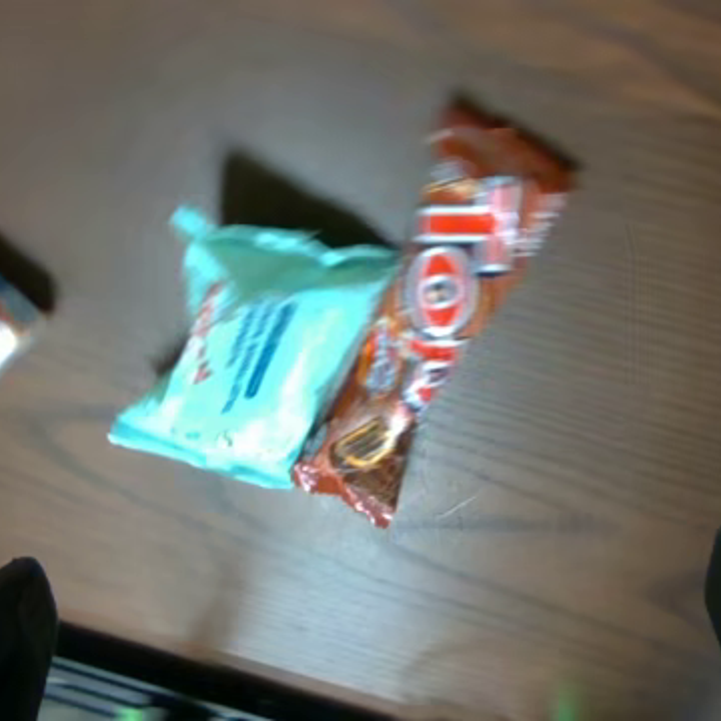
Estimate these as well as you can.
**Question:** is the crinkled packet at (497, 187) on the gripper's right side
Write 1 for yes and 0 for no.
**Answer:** 1

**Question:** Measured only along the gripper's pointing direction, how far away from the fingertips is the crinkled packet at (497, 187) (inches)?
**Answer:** 6.0 inches.

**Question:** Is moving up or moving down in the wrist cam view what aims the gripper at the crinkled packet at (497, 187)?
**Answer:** Up.

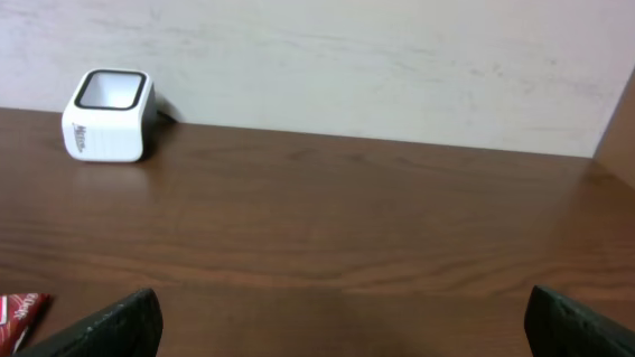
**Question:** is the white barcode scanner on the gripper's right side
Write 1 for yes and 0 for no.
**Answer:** 0

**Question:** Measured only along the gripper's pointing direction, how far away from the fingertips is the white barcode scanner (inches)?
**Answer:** 13.9 inches.

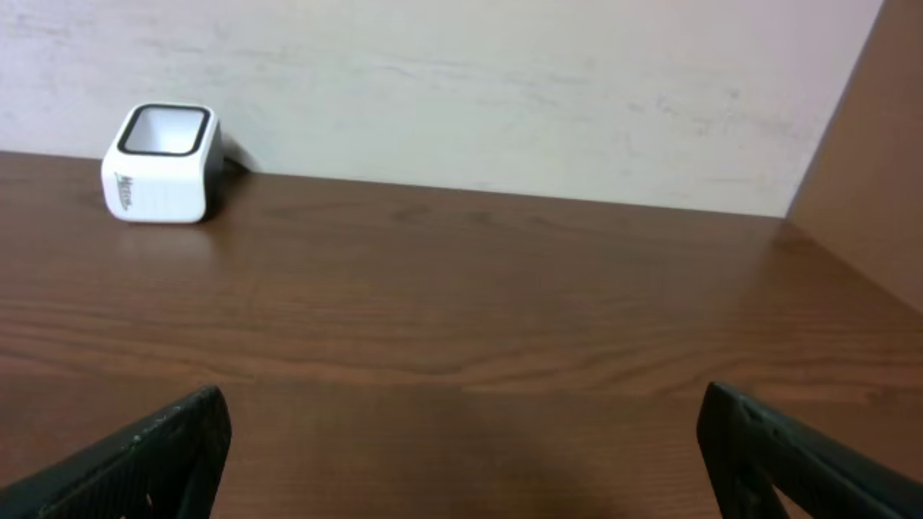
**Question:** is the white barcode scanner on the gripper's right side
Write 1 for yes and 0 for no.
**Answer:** 0

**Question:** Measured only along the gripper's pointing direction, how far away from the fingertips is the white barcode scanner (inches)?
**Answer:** 13.8 inches.

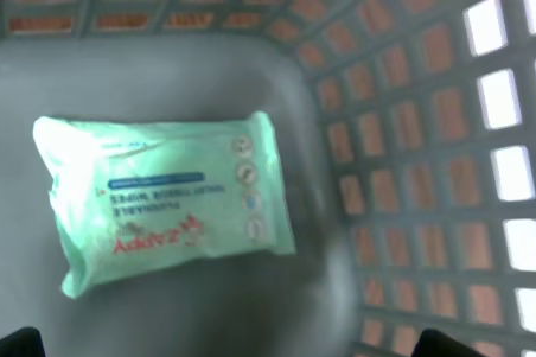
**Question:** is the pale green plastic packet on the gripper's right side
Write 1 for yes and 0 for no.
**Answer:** 0

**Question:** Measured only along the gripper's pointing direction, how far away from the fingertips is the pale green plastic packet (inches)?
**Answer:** 4.0 inches.

